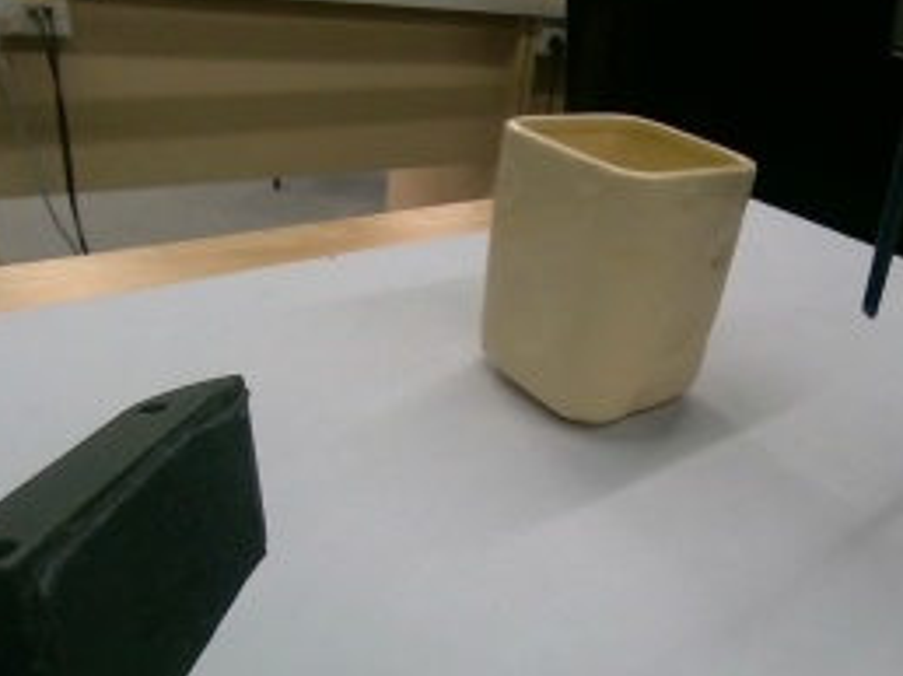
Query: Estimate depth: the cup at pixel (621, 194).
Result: Approx. 26.7 centimetres
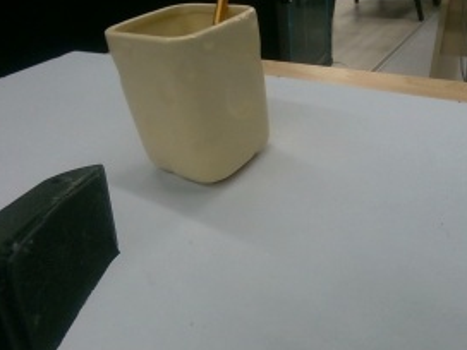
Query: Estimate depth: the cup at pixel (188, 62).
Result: Approx. 22.2 centimetres
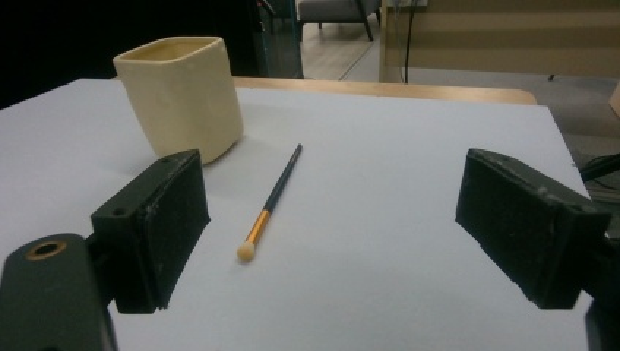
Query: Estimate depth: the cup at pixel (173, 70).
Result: Approx. 26.8 centimetres
